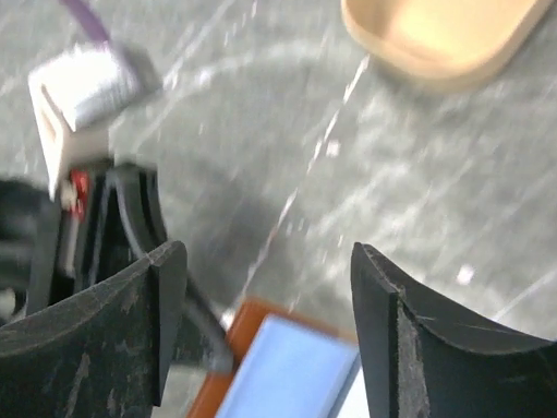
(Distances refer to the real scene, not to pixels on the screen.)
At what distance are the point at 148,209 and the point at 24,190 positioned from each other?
62 millimetres

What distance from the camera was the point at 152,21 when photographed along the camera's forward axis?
1.280ft

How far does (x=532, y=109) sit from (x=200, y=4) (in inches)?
10.11

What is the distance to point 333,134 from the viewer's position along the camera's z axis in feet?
1.026

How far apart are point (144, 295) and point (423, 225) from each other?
208mm

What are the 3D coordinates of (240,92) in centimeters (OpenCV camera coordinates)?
(-2.8, -8.6, 34.6)

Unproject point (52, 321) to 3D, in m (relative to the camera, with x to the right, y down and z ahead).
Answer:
(-0.041, 0.021, 0.088)

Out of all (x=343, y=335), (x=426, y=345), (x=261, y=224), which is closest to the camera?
(x=426, y=345)

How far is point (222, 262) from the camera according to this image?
33.2 centimetres

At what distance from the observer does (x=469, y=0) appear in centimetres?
28.5

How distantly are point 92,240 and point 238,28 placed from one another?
206 mm

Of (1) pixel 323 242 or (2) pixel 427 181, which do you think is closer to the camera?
(2) pixel 427 181

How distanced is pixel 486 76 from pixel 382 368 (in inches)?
8.83

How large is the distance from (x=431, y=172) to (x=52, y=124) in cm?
20.7

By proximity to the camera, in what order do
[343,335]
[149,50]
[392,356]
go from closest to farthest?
[392,356], [343,335], [149,50]

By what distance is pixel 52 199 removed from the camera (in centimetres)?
21.7

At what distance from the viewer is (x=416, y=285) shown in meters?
0.104

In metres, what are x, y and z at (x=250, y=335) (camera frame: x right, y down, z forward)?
(-0.016, 0.072, 0.271)

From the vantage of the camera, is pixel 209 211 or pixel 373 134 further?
pixel 209 211

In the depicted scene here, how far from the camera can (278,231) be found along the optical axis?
319mm

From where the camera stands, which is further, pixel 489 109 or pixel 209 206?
pixel 209 206

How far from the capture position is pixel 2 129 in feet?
1.464

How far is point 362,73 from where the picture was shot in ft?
1.016
